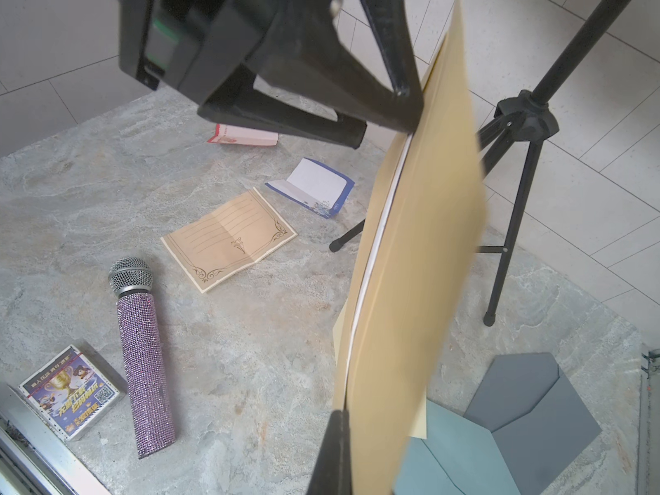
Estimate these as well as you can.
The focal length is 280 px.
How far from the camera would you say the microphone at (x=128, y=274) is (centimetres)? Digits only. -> 37.4
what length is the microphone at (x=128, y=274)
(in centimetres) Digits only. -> 23.4
